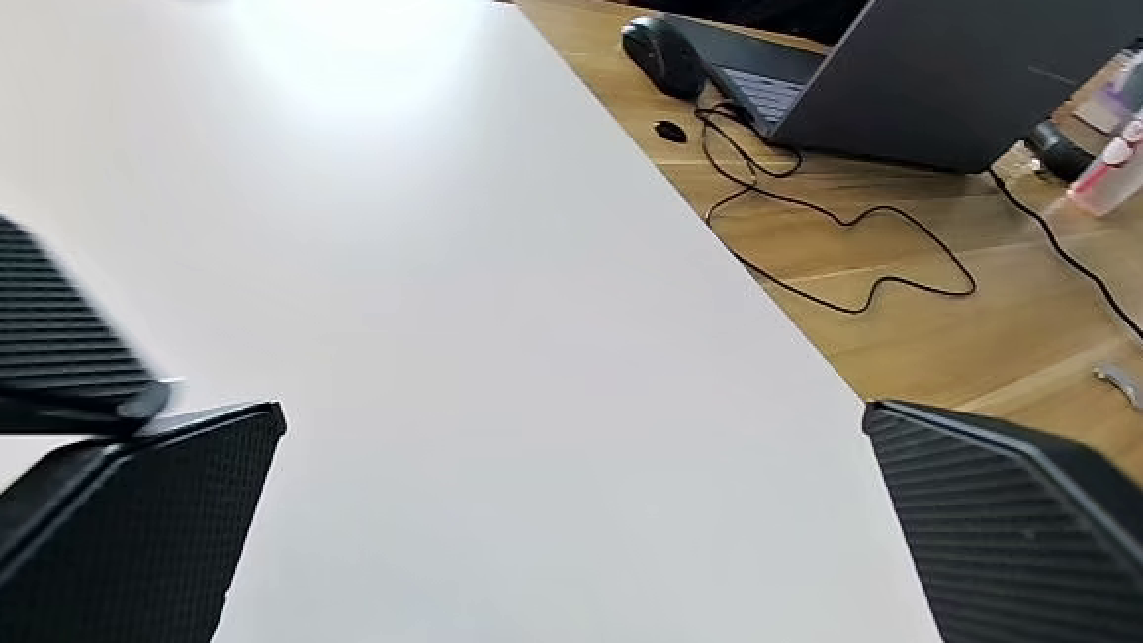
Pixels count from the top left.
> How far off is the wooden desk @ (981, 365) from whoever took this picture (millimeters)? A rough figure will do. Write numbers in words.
four hundred forty-five millimetres
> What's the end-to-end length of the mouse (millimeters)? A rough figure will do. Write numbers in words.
ninety-six millimetres
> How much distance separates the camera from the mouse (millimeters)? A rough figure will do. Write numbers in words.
five hundred thirty millimetres
